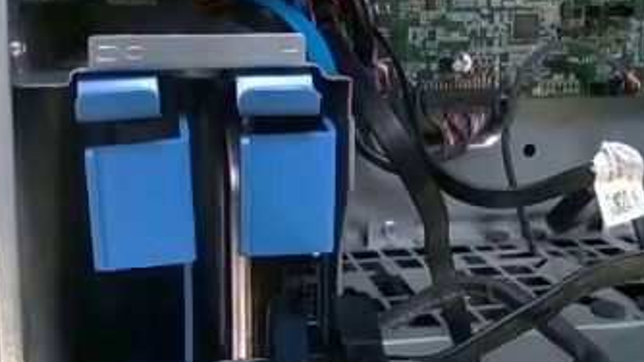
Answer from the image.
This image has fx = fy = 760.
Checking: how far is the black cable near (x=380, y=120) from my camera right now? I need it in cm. 20.0
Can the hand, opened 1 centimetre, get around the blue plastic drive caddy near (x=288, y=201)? No.
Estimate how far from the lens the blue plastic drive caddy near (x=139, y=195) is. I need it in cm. 15.6
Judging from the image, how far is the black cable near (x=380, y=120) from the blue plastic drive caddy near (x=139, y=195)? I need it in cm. 7.3
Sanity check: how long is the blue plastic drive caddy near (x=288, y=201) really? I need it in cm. 3.8
